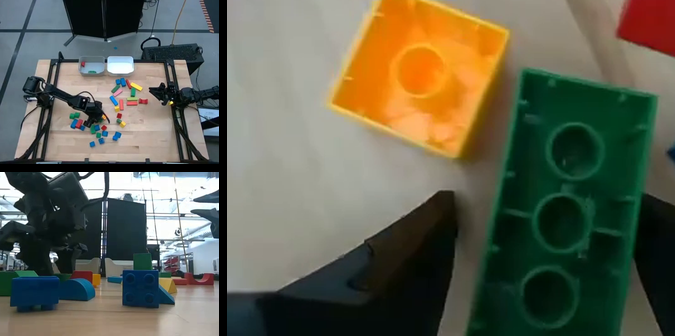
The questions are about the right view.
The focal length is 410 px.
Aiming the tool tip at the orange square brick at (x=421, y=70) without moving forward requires three centimetres to the left and four centimetres up.
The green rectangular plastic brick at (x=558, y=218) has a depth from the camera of nine centimetres.
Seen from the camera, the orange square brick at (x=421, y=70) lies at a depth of ten centimetres.
